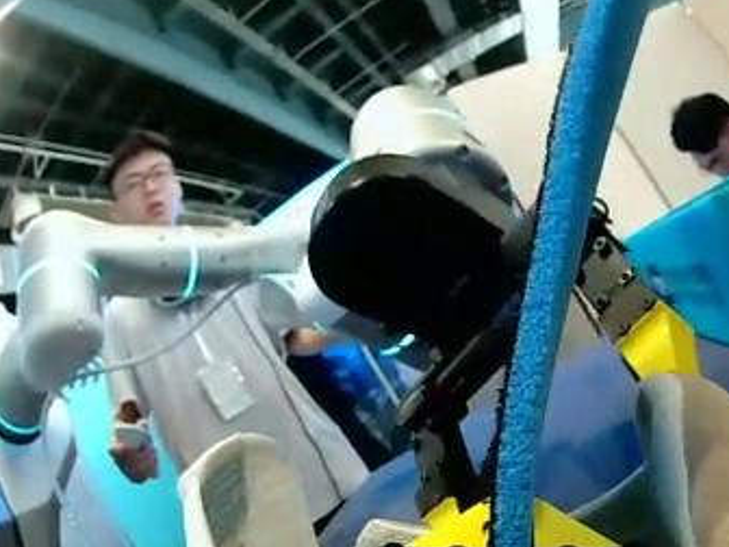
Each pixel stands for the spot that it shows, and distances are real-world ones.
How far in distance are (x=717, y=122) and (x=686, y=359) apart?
115.6 cm

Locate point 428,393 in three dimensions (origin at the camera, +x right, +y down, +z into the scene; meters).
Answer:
(0.028, 0.055, 0.203)

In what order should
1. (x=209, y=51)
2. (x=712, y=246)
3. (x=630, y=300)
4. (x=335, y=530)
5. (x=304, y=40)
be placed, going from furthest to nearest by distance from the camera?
(x=304, y=40)
(x=209, y=51)
(x=335, y=530)
(x=712, y=246)
(x=630, y=300)

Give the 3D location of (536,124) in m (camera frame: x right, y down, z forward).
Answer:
(0.741, -0.701, 1.913)

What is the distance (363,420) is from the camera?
2188 millimetres

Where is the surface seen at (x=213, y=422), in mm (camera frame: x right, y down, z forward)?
(-334, 290, 896)

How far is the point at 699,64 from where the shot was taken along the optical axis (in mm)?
1709

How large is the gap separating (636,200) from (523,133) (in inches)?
24.11

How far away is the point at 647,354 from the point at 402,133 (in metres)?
0.221

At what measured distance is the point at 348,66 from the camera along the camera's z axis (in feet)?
18.526

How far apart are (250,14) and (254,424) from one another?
189.24 inches

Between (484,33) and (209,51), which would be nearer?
(209,51)

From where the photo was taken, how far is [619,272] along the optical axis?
0.133m

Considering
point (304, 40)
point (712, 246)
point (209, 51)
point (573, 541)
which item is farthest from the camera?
point (304, 40)

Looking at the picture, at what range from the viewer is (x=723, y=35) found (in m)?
1.584

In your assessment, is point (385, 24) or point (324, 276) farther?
point (385, 24)

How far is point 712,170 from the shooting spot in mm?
908

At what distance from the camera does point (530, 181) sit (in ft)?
6.098

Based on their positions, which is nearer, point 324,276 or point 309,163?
point 324,276

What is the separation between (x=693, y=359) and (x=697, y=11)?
8.674 feet

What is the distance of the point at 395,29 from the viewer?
5.354m

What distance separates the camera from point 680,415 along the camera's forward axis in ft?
0.242

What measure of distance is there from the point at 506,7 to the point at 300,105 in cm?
294.9
